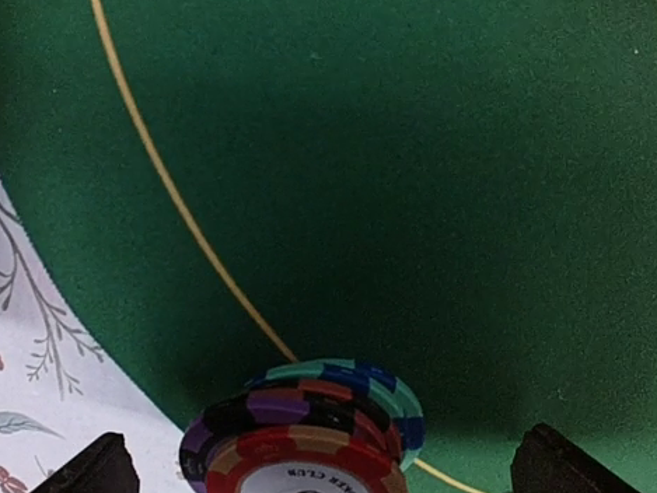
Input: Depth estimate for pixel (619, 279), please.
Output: 8.6 cm
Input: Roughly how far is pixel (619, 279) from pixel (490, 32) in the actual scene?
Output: 5.6 cm
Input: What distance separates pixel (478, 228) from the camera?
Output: 8.3 cm
